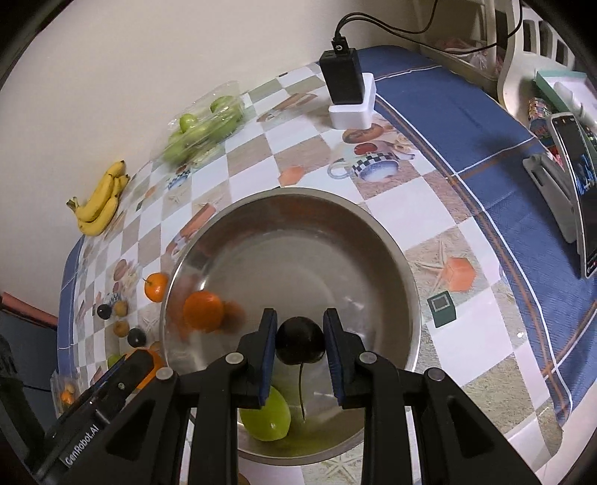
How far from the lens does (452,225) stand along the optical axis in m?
0.166

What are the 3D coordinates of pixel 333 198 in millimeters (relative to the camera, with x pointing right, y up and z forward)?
(29, 47, 180)

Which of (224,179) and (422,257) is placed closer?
(422,257)

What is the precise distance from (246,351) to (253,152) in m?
0.279

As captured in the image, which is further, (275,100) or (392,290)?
(275,100)

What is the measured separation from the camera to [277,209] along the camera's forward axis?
0.211 metres

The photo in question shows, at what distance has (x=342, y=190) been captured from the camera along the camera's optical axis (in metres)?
0.218

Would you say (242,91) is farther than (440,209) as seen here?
Yes

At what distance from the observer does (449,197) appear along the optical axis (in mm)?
175

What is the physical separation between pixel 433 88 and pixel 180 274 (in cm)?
43.0

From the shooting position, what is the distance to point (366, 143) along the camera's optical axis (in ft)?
0.758

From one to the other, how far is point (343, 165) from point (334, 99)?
0.293 ft

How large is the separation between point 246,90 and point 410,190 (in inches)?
16.24

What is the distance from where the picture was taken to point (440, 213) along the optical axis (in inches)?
6.86

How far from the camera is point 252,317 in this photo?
20.3 cm

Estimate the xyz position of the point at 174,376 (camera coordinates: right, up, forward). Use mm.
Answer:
(-43, -42, 64)

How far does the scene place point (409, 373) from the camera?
72mm
